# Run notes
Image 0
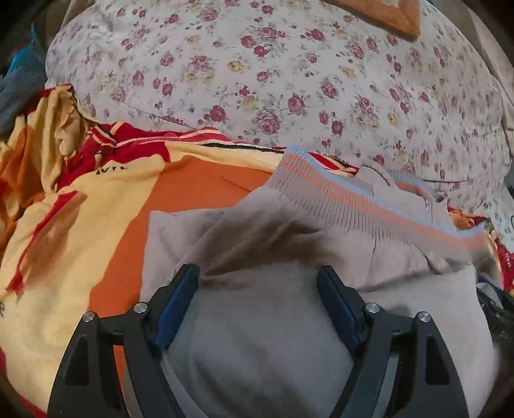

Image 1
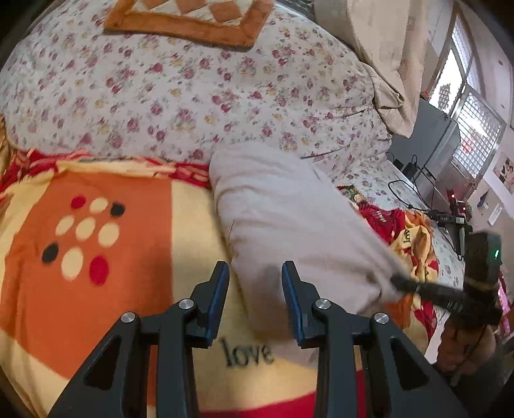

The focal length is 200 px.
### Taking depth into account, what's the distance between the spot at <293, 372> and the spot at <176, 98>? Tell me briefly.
Roughly 46.1 cm in a straight line.

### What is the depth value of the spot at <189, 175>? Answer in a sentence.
Its depth is about 34.4 cm.

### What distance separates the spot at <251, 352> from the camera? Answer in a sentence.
I'd estimate 14.4 cm.

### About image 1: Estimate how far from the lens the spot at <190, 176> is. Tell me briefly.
Depth: 34.3 cm.

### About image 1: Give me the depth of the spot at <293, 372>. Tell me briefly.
Roughly 13.6 cm from the viewpoint.

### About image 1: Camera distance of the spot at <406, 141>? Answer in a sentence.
The spot at <406, 141> sits about 64.8 cm away.

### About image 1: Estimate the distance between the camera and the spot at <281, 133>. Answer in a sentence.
It's about 43.5 cm away.

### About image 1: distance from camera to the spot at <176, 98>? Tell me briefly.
Depth: 32.2 cm.

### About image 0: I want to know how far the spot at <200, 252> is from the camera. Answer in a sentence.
The camera is 11.8 cm from the spot at <200, 252>.

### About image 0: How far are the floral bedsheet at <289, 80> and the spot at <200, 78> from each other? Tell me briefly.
Estimated: 12.1 cm.

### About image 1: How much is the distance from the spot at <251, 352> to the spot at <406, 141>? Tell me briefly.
95.4 cm

